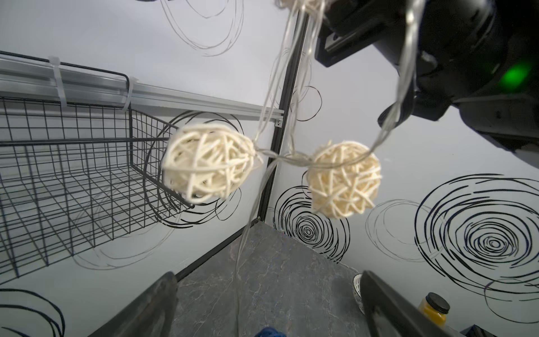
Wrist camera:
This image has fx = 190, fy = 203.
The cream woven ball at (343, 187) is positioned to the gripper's right.
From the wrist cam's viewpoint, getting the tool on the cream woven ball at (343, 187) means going up.
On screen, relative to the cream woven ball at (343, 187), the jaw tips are lower.
